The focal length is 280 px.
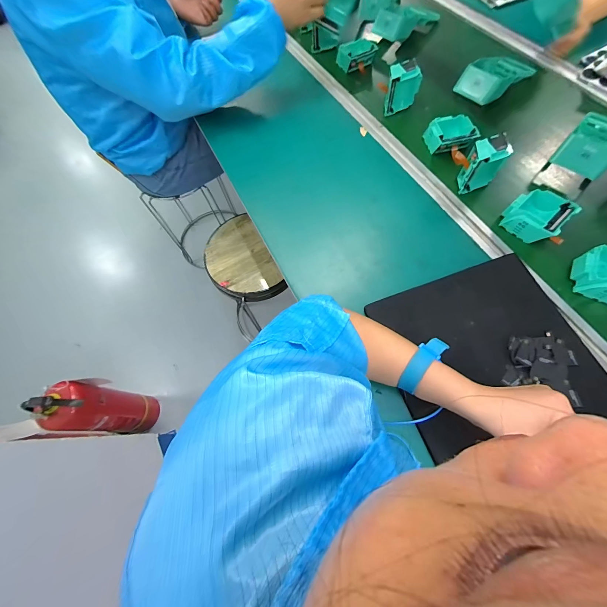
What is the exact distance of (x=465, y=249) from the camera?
1.494 feet

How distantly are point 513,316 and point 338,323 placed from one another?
0.265 m

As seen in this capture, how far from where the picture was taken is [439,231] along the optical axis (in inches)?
18.66

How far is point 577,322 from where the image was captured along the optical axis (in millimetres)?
388

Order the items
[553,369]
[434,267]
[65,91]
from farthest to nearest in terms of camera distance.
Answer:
[65,91] > [434,267] > [553,369]

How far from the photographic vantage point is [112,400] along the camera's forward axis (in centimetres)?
89.9

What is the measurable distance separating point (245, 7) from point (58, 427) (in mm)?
1105

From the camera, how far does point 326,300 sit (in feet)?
1.134

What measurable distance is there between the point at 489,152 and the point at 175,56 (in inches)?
23.04

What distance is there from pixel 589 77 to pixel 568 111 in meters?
0.088

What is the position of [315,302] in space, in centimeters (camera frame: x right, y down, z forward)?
(1.5, -0.2, 34.3)

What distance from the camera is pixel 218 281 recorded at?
2.576 ft

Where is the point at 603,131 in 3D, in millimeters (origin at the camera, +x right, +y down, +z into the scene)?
(558, -319, 517)

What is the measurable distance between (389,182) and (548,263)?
0.298 meters

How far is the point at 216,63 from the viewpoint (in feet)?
1.746

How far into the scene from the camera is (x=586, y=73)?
1.931ft

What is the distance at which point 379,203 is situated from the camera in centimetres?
52.2

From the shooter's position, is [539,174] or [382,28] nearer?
[539,174]

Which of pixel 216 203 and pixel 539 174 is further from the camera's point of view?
pixel 216 203

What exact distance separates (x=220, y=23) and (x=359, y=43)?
16.28 inches

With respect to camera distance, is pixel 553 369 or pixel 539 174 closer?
pixel 553 369

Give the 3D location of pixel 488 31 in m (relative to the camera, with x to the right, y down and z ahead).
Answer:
(0.458, -0.671, 0.689)

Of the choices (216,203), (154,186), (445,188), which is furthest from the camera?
(216,203)
